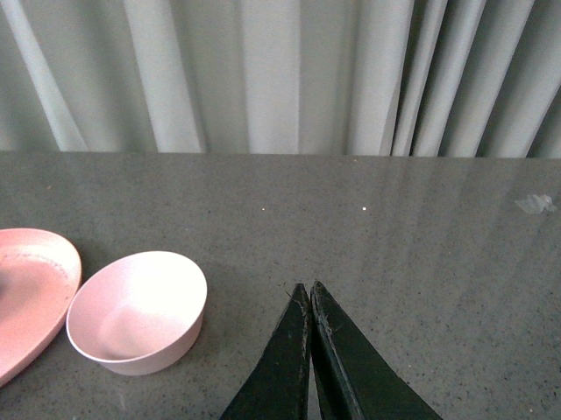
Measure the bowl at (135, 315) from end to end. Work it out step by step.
True span ≈ 12.2 cm
Opposite edges: (108, 368), (170, 252)
Span in the image = √((170 − 108)² + (368 − 252)²) = 132 px
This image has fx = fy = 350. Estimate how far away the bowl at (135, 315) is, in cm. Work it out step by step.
Distance from the camera = focal length × true span / span in the image = 350 × 12.2 / 132 = 32.3 cm
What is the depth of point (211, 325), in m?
0.338
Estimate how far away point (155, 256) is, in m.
0.362
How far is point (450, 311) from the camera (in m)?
0.352
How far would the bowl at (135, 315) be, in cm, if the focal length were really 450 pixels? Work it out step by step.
Distance from the camera = focal length × true span / span in the image = 450 × 12.2 / 132 = 41.6 cm
